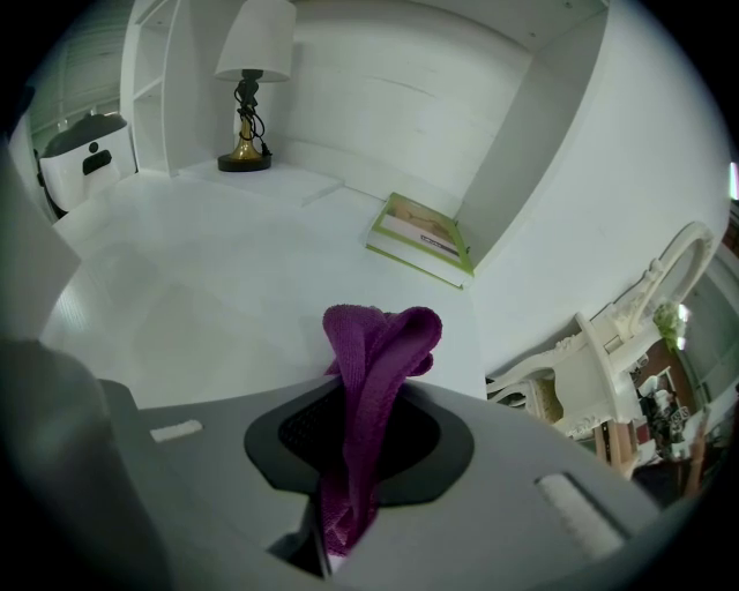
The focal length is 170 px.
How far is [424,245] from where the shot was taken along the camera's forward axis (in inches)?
9.28

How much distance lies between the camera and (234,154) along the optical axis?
28.0 cm

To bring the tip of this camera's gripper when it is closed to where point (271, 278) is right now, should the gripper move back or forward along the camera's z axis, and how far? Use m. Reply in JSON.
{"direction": "forward", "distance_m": 0.053}

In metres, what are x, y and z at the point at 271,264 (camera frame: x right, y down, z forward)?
(-0.101, -0.027, 0.171)

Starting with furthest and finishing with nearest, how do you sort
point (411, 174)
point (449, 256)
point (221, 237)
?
point (411, 174), point (449, 256), point (221, 237)

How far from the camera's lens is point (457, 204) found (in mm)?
369

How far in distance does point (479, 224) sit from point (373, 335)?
0.28 meters

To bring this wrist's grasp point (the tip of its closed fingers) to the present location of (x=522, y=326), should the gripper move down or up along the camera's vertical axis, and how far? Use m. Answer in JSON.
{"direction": "down", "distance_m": 0.095}

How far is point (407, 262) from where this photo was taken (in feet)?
0.79

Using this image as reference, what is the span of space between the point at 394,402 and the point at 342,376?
3.2 cm

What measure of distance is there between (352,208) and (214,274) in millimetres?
258

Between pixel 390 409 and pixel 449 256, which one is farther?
pixel 449 256

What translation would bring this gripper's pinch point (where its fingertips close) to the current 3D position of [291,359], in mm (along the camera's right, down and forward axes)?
(-49, -1, 12)

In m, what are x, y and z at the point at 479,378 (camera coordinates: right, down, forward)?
(0.118, 0.092, 0.153)

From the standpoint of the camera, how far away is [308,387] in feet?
0.26

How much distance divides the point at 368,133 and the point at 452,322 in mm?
438

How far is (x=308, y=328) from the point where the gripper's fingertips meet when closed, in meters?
0.06

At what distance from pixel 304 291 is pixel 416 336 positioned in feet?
0.37

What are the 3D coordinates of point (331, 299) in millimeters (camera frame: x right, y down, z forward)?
(-34, 9, 166)

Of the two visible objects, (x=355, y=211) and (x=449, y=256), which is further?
(x=355, y=211)

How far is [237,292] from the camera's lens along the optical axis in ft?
0.45

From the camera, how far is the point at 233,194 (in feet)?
0.80

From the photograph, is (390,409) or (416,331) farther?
(416,331)

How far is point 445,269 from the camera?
0.762 feet

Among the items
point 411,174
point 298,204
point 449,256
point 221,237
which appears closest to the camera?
point 221,237

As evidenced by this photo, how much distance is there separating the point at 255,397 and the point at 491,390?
1.22m

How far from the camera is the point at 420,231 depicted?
0.870ft
